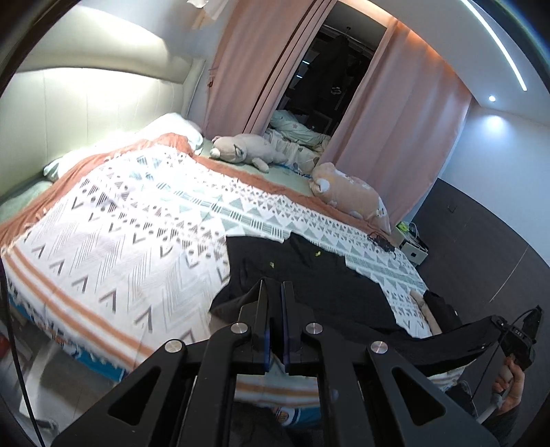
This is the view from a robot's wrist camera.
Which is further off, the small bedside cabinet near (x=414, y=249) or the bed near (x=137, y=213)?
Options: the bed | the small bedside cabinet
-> the small bedside cabinet
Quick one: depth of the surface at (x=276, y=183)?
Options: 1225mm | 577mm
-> 1225mm
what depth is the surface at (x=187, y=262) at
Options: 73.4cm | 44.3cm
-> 44.3cm
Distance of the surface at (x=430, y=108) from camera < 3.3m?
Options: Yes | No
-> Yes
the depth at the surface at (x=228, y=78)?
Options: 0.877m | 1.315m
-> 1.315m
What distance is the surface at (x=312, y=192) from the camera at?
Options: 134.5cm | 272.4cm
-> 134.5cm
